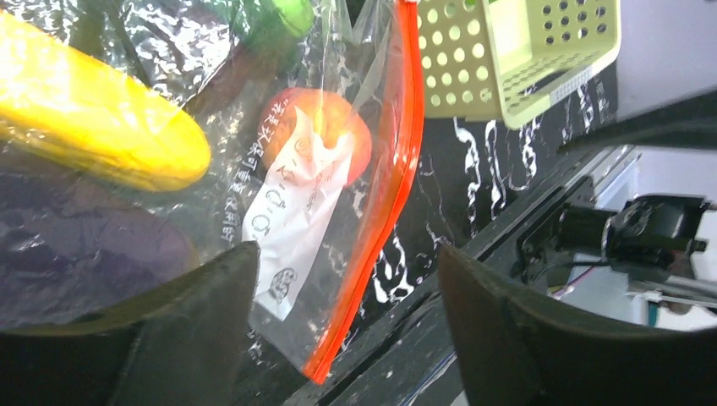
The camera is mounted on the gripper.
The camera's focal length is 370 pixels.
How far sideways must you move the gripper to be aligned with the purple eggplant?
left: 9.4 cm

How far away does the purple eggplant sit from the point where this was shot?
13.4 cm

